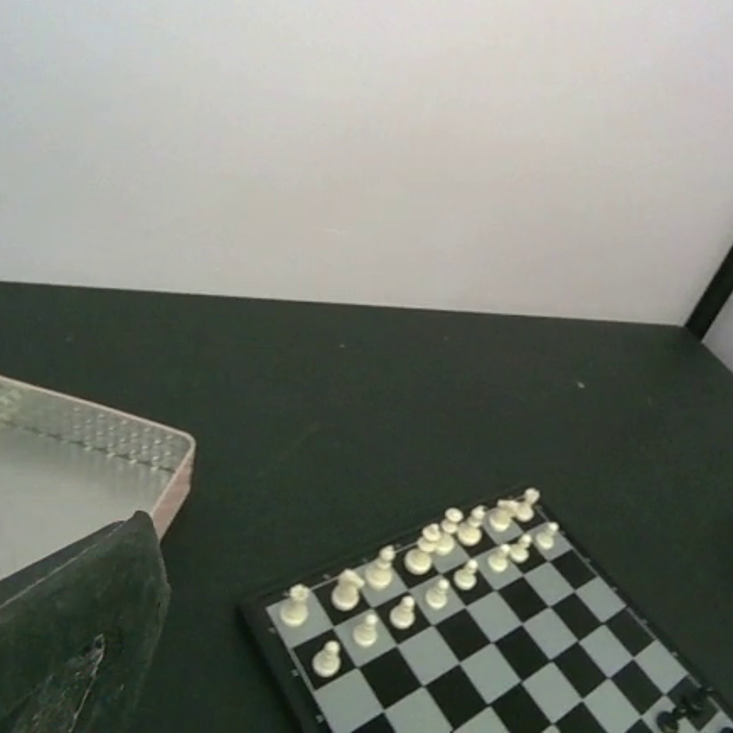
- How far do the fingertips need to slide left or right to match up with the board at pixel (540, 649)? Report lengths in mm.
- I'd say 49 millimetres right.
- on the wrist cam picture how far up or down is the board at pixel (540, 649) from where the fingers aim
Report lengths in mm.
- 341 millimetres down.
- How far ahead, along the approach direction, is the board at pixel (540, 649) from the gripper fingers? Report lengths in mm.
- Roughly 260 millimetres.
